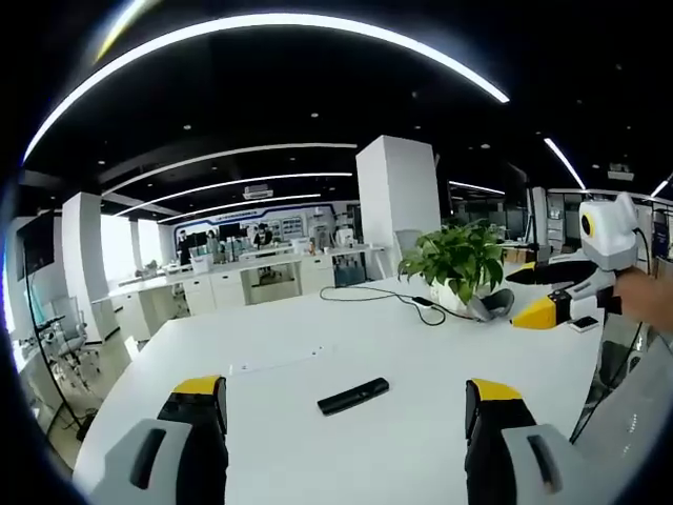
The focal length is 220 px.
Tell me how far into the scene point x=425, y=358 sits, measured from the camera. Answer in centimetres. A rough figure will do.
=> 50 cm.
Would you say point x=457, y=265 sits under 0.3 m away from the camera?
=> No.
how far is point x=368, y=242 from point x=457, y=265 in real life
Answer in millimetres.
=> 3160 mm.
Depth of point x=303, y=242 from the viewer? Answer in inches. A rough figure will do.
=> 132 in.
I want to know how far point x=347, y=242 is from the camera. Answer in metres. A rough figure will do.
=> 3.60 m.
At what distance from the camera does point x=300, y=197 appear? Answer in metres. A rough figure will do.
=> 4.84 m.
